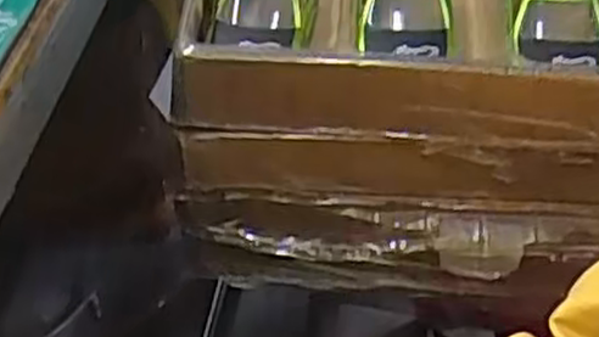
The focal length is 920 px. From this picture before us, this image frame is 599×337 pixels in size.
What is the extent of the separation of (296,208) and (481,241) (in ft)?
0.348

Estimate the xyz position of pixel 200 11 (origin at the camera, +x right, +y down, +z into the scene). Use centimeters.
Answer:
(-5.3, -8.4, 48.4)

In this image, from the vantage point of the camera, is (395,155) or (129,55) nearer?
(395,155)

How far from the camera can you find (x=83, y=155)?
117.7 centimetres

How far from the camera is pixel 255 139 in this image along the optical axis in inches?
18.71

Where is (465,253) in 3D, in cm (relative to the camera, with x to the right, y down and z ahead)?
(9.5, 4.8, 53.1)

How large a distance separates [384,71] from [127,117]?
0.767 m

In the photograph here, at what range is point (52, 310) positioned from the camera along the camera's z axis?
1221mm

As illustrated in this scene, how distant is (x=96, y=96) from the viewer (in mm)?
1122

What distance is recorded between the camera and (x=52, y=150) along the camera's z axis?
1.160 metres

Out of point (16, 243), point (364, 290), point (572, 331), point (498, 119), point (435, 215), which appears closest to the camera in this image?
point (572, 331)

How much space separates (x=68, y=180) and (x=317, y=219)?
741 millimetres

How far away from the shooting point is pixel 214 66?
0.442m

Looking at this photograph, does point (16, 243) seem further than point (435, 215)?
Yes

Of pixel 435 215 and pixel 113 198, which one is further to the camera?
pixel 113 198

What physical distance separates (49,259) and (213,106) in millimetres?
840

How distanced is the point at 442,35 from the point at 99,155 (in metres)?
0.780

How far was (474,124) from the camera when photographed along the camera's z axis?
45.5 centimetres

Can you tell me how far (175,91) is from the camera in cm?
46.1

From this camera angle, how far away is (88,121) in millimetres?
1144

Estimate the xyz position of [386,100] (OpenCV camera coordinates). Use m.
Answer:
(0.042, -0.033, 0.450)

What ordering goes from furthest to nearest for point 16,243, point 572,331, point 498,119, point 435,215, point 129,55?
point 16,243 → point 129,55 → point 435,215 → point 498,119 → point 572,331

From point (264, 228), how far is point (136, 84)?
0.635m
